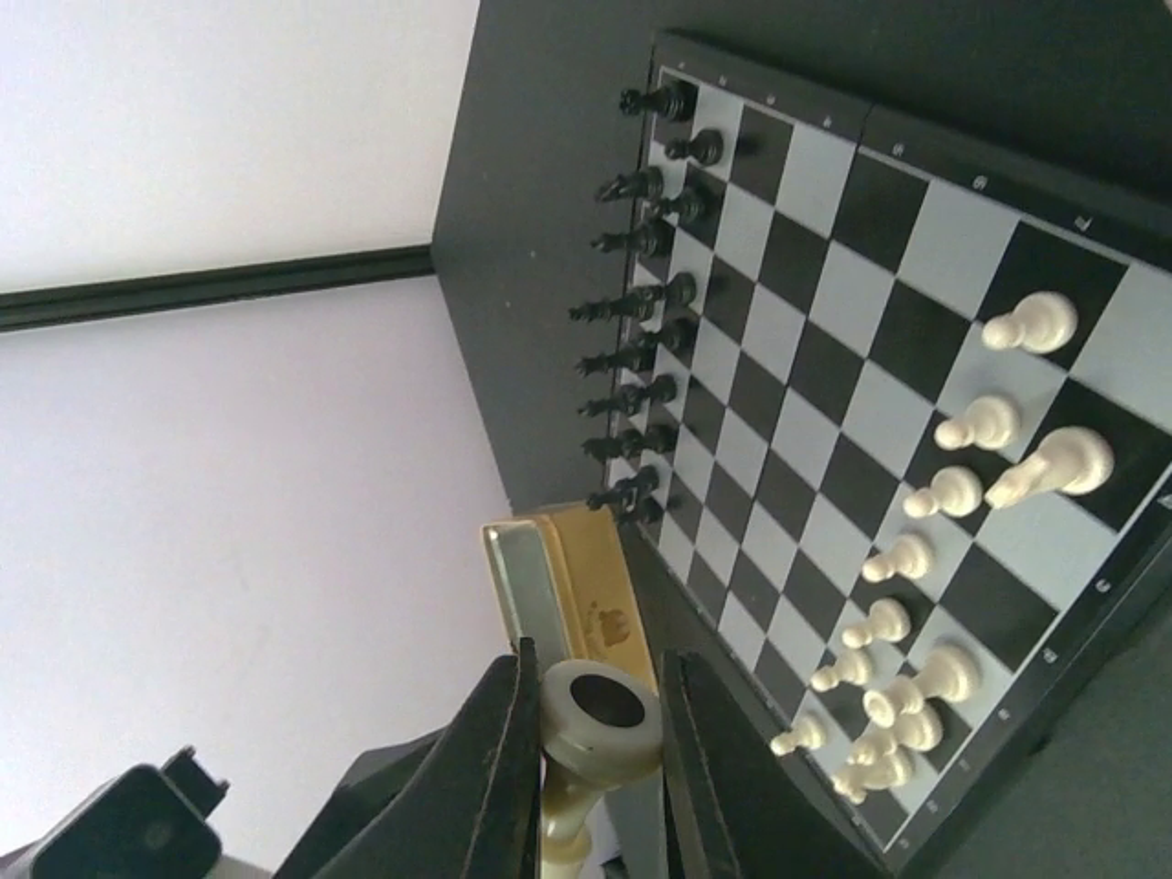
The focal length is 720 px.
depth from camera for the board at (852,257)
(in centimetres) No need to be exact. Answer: Around 25 centimetres.
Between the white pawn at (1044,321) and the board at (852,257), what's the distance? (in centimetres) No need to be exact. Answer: approx 8 centimetres
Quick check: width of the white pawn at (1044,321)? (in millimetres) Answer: The white pawn at (1044,321): about 15 millimetres.
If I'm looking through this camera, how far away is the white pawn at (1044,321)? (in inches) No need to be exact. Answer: 7 inches, roughly.
